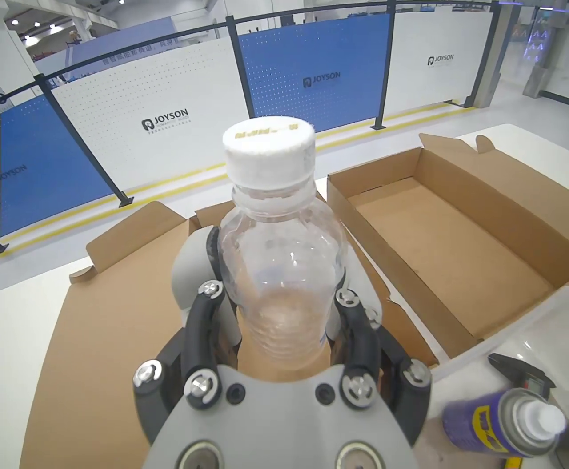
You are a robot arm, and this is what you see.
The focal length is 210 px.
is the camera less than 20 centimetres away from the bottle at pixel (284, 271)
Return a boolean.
True

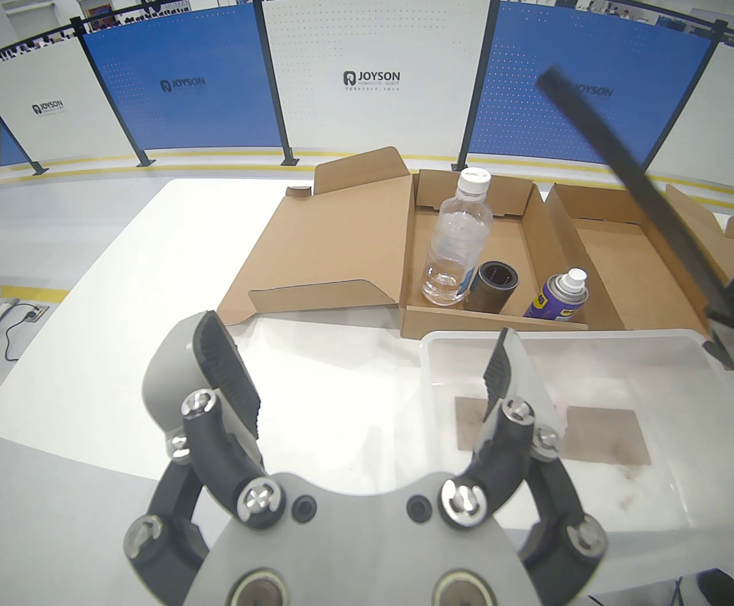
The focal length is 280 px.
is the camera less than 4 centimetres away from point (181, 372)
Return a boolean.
False

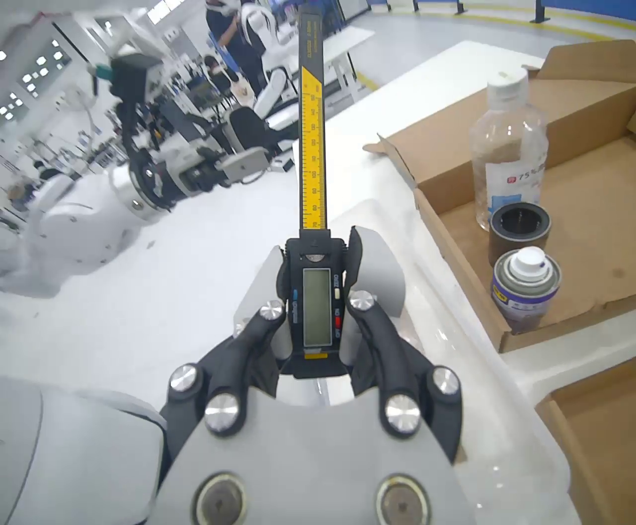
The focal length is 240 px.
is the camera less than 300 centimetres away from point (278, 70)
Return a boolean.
True

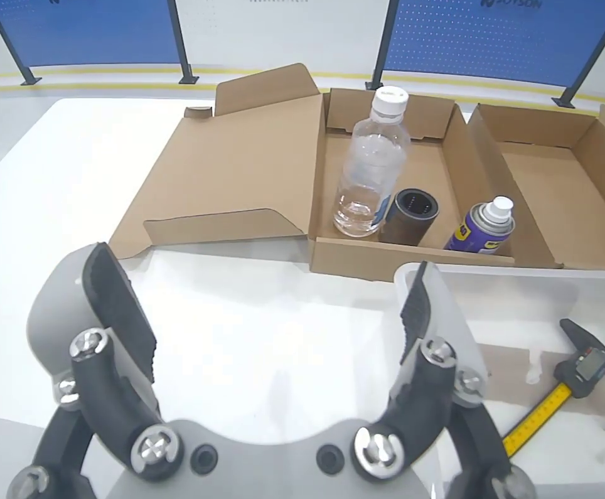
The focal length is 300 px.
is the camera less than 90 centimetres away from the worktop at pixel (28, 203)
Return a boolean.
True

